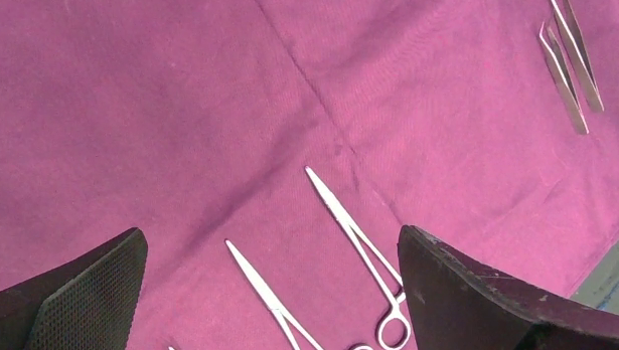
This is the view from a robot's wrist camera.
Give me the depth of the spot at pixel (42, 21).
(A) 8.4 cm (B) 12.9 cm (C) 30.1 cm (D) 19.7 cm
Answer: (D) 19.7 cm
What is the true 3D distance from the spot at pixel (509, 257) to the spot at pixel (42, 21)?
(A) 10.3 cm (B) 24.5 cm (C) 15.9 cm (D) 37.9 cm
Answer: (D) 37.9 cm
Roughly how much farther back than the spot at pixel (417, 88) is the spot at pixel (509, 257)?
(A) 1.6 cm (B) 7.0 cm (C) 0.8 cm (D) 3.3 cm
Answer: (B) 7.0 cm
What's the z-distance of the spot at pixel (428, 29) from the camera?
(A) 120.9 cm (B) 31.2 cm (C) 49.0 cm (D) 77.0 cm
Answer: (B) 31.2 cm
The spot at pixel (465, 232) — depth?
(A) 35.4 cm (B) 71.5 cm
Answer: (A) 35.4 cm
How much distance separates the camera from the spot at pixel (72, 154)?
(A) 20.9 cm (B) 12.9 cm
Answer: (A) 20.9 cm
